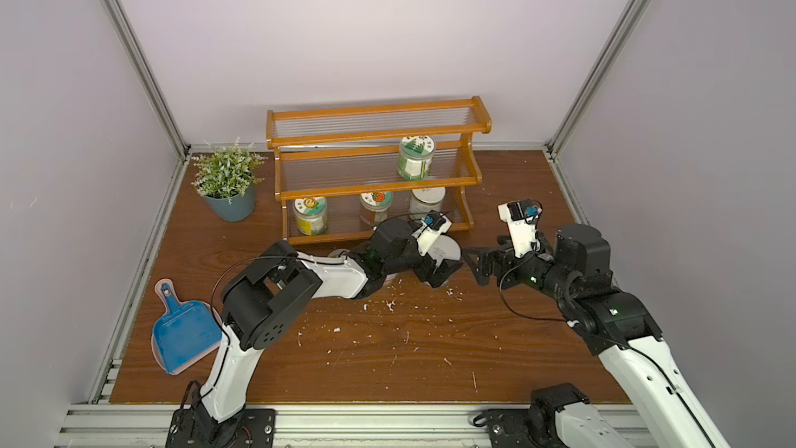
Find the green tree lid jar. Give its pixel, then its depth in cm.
(414, 159), 90.4 cm
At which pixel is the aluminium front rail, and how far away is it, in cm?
(389, 431), 76.6 cm
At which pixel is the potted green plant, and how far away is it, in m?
(226, 178), 0.965 m
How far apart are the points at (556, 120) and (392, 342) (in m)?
0.82
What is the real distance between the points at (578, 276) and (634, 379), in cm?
13.0
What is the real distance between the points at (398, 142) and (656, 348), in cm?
58.8
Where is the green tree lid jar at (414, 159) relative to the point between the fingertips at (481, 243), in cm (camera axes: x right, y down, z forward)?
-9.9, -16.9, 15.8
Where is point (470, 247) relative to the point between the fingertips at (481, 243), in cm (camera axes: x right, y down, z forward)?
-3.7, -0.1, -5.2
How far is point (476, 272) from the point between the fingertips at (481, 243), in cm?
8.4
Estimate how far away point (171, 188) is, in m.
1.21
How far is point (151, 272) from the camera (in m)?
0.99
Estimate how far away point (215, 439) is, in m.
0.66
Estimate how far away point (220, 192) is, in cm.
97.6
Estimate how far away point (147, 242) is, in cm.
109.1
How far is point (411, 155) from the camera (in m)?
0.90
